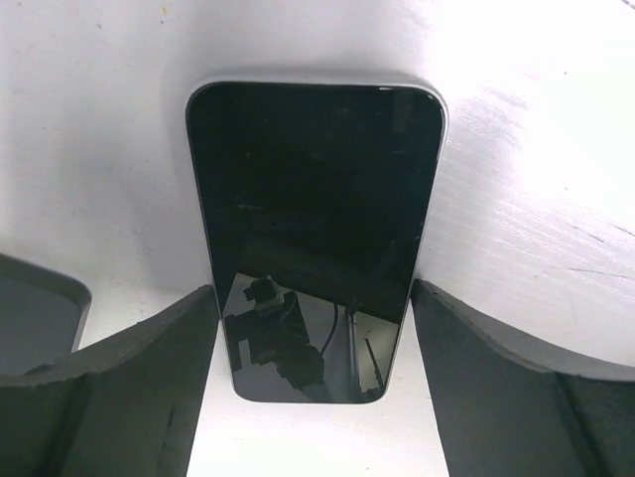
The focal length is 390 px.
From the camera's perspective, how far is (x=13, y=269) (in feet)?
0.458

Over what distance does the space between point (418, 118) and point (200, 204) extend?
70mm

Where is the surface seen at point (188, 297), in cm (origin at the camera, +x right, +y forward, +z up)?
(-4.2, 12.3, -1.7)

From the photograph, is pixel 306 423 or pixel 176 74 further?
pixel 306 423

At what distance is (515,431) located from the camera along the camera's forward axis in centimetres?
7.1

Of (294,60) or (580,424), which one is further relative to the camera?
(294,60)

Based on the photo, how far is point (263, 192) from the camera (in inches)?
4.64

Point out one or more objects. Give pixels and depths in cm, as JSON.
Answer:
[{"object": "phone", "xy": [316, 219], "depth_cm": 12.3}]

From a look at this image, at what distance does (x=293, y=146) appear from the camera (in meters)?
0.109

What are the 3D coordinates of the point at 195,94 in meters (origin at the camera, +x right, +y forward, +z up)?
(-0.033, 0.102, 0.040)

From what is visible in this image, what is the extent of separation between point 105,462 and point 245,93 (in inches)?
3.48

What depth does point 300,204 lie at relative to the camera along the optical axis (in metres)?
0.120

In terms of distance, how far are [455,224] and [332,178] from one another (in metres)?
0.048

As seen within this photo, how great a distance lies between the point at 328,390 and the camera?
176 millimetres

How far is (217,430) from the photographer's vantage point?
0.697ft

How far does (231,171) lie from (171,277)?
5.7 centimetres

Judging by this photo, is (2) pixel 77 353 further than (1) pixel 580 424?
Yes

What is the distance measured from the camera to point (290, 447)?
22.3cm
